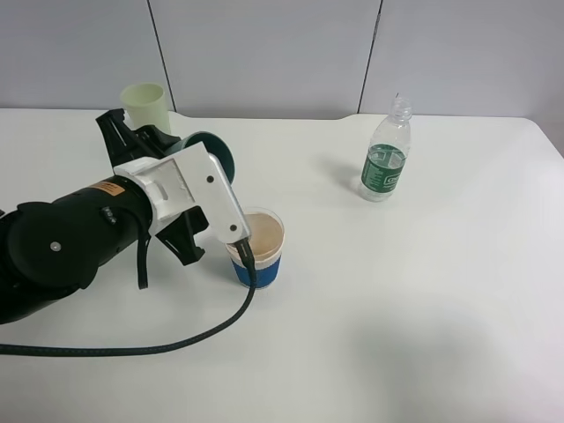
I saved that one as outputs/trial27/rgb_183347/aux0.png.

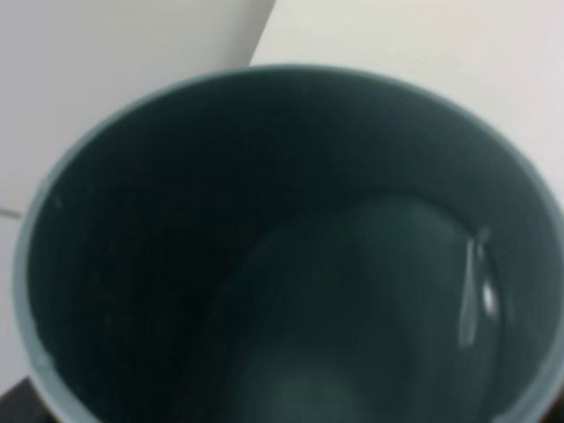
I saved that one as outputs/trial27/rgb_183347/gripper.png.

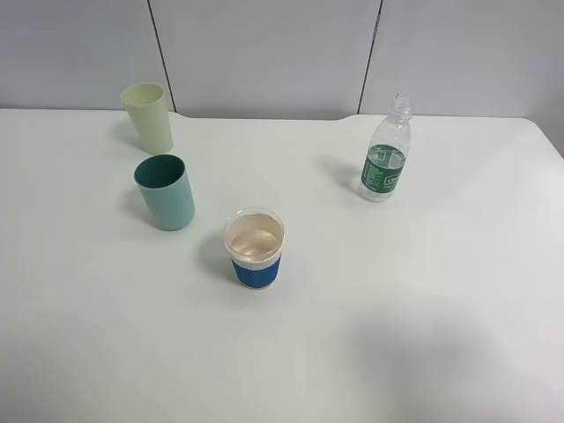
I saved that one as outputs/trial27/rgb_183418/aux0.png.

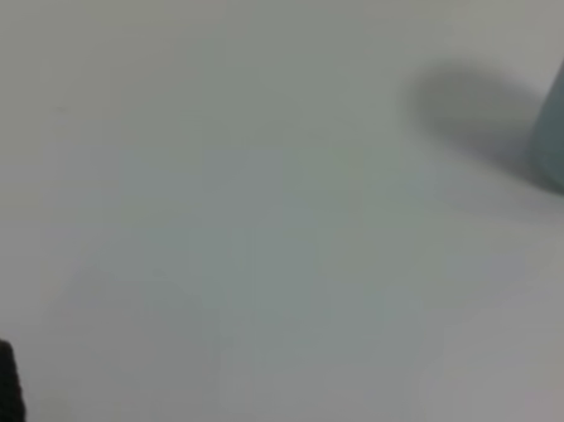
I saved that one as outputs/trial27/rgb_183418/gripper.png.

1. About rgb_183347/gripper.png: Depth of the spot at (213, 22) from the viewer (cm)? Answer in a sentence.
In camera coordinates, the spot at (213, 22) has a depth of 39.5 cm.
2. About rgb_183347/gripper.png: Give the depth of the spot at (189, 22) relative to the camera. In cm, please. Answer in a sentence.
The spot at (189, 22) has a depth from the camera of 38.9 cm.
